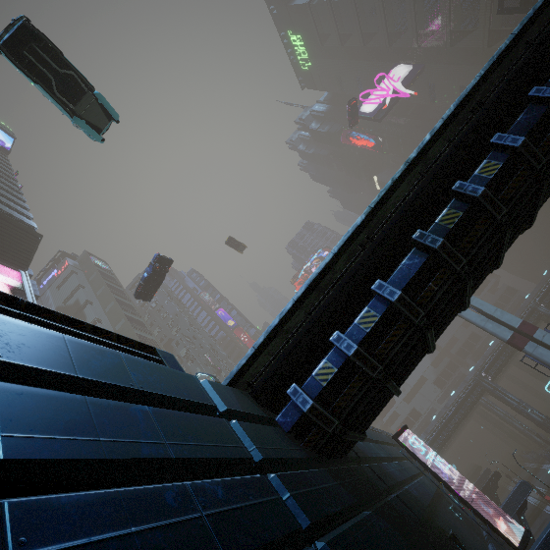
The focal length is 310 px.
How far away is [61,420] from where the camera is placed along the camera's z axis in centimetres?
238

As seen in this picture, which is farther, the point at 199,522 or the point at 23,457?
the point at 199,522

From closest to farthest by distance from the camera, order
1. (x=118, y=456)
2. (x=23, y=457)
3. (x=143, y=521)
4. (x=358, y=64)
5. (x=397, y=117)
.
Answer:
(x=23, y=457)
(x=143, y=521)
(x=118, y=456)
(x=358, y=64)
(x=397, y=117)

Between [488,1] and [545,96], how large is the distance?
58123 mm

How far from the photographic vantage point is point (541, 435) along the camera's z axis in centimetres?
5207

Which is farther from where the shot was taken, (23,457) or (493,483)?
(493,483)

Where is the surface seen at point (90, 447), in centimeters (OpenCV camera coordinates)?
(-142, 132, 237)

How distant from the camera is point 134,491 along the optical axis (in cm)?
232

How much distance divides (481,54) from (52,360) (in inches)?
2780

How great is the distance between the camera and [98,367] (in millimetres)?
3352

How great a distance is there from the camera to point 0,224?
2845 centimetres

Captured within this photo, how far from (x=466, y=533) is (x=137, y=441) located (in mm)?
15076

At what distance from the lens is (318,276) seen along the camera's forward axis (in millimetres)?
6636

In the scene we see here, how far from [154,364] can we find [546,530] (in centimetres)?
1732

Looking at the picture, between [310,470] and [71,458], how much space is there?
4.25m

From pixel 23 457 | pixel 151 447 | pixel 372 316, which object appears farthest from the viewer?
pixel 372 316

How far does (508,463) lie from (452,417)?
47027 millimetres

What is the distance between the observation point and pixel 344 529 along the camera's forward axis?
4.34 meters

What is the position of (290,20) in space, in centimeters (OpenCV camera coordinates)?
(340, -5867, 7261)

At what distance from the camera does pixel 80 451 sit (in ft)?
7.45

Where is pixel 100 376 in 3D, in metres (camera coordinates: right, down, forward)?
(-1.83, 1.07, 3.24)

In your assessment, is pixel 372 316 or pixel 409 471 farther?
pixel 409 471

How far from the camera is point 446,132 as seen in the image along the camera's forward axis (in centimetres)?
716
